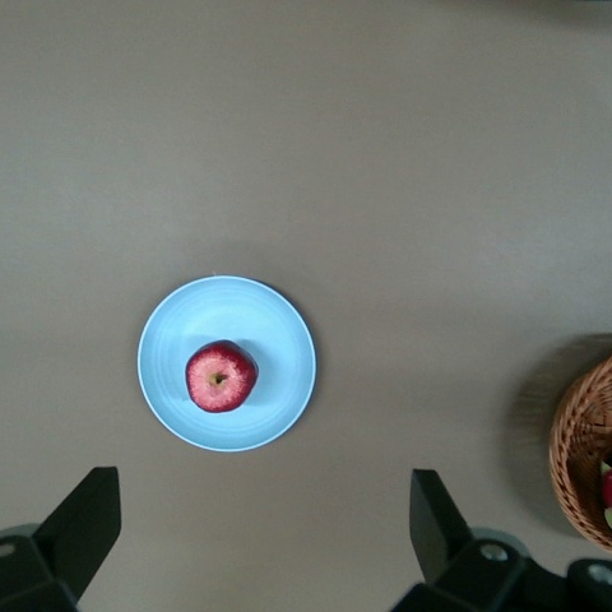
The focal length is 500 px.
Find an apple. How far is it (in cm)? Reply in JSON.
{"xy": [219, 378], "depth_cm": 49.5}
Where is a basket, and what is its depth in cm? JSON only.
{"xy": [598, 421], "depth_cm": 55.8}
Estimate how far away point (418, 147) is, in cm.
54.5
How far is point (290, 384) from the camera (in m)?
0.562
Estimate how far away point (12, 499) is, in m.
0.596
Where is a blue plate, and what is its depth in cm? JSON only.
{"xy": [267, 327], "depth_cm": 56.3}
